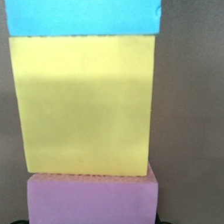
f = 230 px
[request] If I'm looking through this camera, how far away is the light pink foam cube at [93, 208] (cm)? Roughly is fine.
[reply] That's 10 centimeters.
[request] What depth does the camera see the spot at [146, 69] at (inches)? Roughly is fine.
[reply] Around 4 inches.
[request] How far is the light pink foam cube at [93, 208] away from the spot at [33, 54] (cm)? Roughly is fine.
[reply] roughly 7 centimeters
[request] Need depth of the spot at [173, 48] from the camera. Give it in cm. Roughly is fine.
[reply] The depth is 15 centimeters.
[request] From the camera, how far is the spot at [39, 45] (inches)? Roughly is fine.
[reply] The spot at [39, 45] sits about 4 inches away.
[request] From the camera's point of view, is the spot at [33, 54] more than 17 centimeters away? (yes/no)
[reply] no
